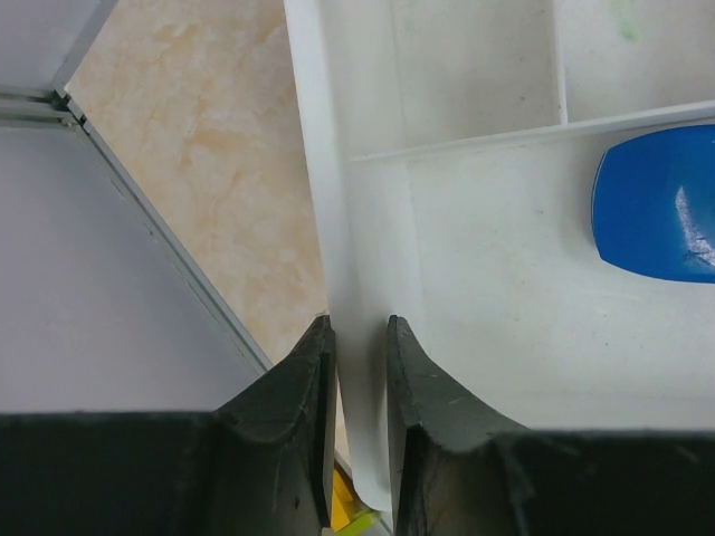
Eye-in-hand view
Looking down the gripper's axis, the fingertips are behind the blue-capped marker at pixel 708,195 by 1.5 cm.
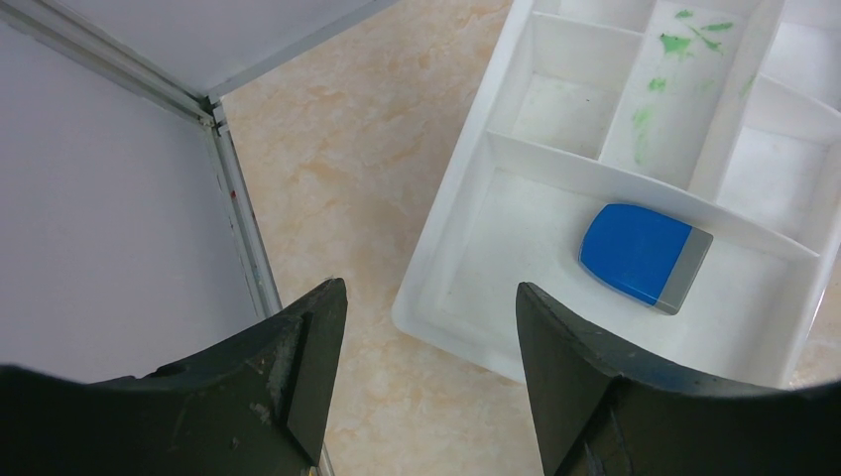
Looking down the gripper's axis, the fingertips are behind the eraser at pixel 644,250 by 4.7 cm.
